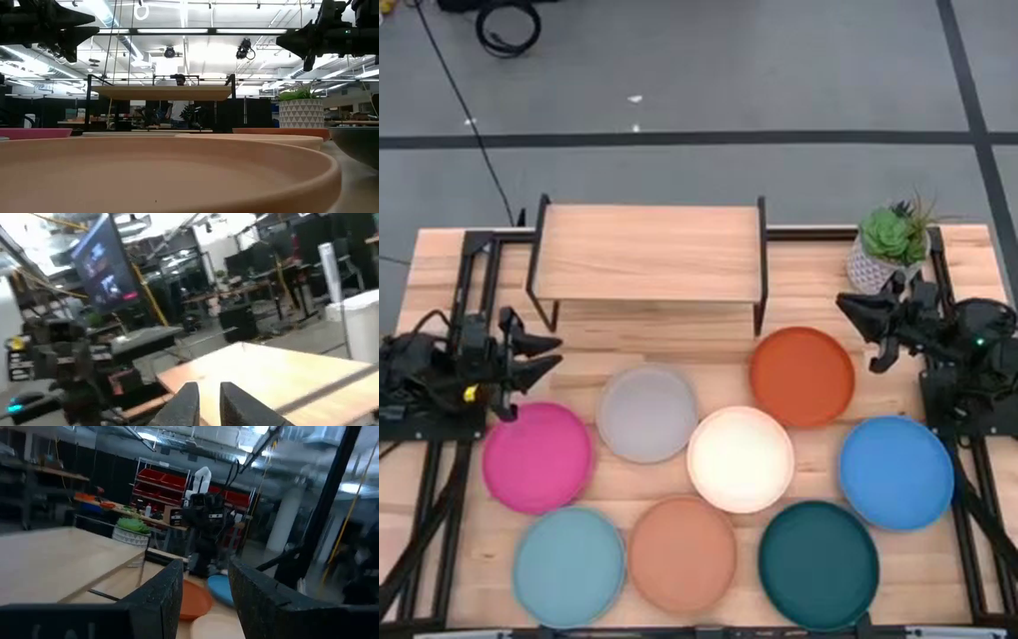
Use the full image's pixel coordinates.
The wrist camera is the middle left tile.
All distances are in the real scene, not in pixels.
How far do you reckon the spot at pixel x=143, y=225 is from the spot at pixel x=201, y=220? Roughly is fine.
0.9 m
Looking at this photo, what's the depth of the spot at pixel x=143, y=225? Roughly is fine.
4.9 m
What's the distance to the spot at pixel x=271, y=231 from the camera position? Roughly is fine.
4.3 m
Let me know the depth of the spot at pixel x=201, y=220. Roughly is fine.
4.8 m
